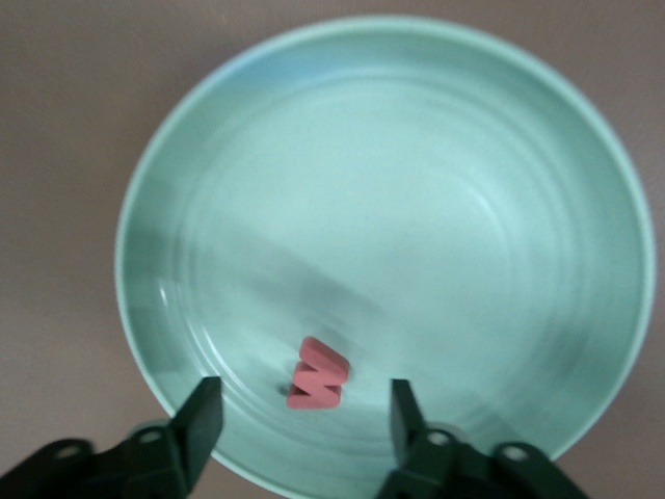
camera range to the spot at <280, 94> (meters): 0.143
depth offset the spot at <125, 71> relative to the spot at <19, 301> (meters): -0.036
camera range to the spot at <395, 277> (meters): 0.170
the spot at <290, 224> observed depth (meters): 0.166
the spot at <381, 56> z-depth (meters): 0.134
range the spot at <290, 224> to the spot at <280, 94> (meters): 0.051
